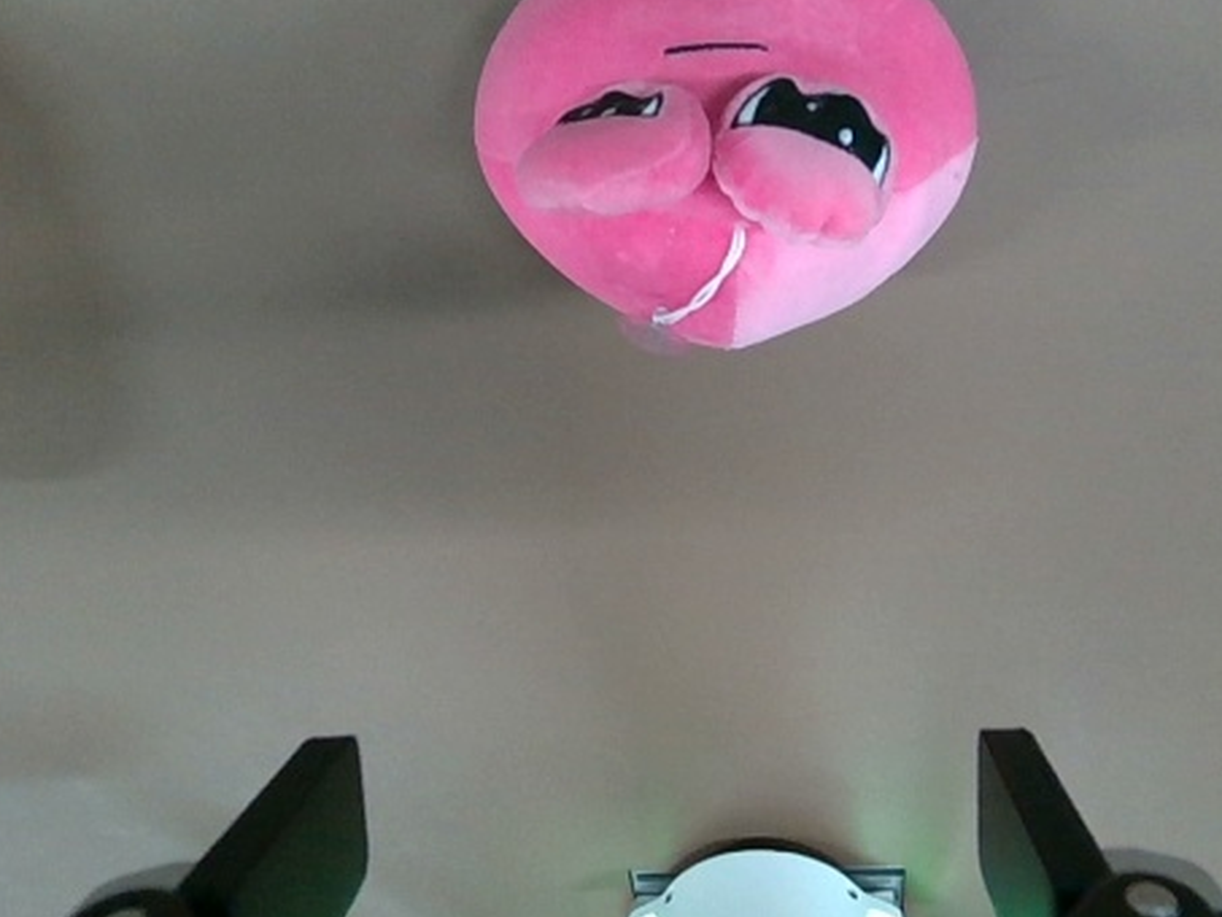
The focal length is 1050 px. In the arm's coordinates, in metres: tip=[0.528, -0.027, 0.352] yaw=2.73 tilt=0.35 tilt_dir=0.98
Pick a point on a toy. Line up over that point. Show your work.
Toy: at (724, 103)
Going straight down, the gripper lands at: (741, 269)
Error right in the image ≈ -0.005 m
Error up in the image ≈ 0.054 m
Image right, in the arm's axes = (cos(yaw), sin(yaw)) = (cos(2.73), sin(2.73)) = (-0.916, 0.400)
Image up, in the arm's axes = (-sin(yaw), cos(yaw)) = (-0.400, -0.916)
Move = error right * image right + error up * image up = -0.005 * (-0.916, 0.400) + 0.054 * (-0.400, -0.916) = (-0.017, -0.051) m
Goal = tip + move = (0.528, -0.027) + (-0.017, -0.051) = (0.511, -0.078) m
Distance to move = sqrt((-0.017)^2 + (-0.051)^2) = 0.054 m
Already lined up (within 0.02 m)? 0.054 >= 0.02, so no
